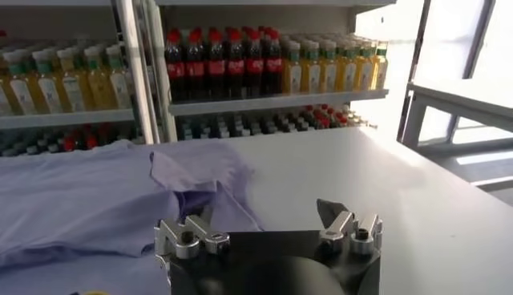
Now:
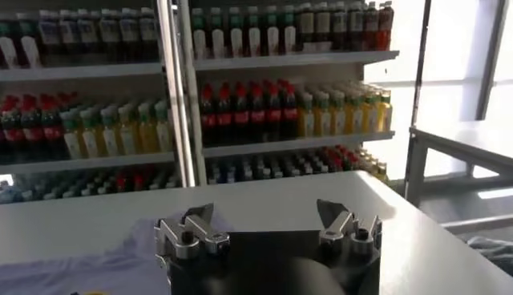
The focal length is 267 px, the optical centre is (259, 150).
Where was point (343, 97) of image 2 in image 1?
[335, 47]
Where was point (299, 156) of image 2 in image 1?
[282, 117]
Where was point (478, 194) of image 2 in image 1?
[457, 160]
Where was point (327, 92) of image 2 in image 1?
[316, 41]
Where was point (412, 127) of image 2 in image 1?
[410, 83]
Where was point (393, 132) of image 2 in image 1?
[386, 91]
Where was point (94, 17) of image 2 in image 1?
out of view
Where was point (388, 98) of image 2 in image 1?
[384, 50]
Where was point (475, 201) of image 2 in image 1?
[455, 167]
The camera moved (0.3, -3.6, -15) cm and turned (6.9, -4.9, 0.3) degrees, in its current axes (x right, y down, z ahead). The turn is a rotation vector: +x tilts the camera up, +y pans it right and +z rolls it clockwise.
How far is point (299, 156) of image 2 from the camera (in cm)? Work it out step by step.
In image 1: (282, 117)
Lens distortion: small
With the camera's turn undone = (282, 117) rotated by (-6.9, 4.9, -0.3) degrees = (305, 149)
Disparity in y = 149 − 156 = -7 px, too small to triangulate
Depth ≈ 138.8 cm
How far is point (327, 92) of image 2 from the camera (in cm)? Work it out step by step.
In image 1: (316, 41)
Lens distortion: small
With the camera's turn undone = (316, 41) rotated by (-6.9, 4.9, -0.3) degrees = (337, 75)
Disparity in y = 75 − 92 = -17 px
Pixels from centre = 75 − 150 = -75 px
Depth = (focal length × move down − pixels from centre × move ahead) ÷ disparity = (267 × (-3.6) − (-75) × (-15)) ÷ (-17) = (-961.2 − 1125) ÷ (-17) = -2086.2 ÷ (-17) = 122.7 cm
